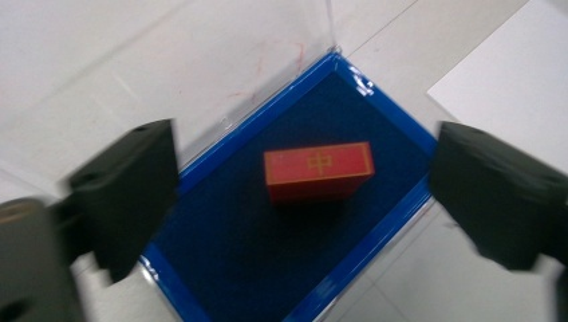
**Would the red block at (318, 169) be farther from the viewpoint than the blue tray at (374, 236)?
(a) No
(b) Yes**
a

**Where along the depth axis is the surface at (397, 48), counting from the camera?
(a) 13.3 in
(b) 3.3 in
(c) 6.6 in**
c

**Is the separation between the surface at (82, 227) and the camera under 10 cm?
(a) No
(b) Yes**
b

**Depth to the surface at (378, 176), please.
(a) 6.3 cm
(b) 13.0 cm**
b

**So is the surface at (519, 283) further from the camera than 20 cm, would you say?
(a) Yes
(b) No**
b

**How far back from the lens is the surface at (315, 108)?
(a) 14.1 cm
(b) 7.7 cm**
a

